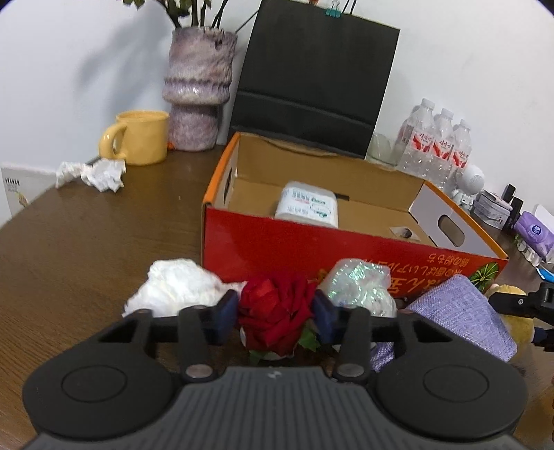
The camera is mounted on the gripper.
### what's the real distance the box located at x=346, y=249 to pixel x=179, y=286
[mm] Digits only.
119

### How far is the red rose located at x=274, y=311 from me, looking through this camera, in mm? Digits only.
140

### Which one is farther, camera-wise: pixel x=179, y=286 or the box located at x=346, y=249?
box located at x=346, y=249

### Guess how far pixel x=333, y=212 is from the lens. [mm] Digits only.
261

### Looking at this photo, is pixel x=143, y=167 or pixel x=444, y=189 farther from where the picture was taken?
pixel x=444, y=189

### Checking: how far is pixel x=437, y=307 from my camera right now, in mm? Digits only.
154

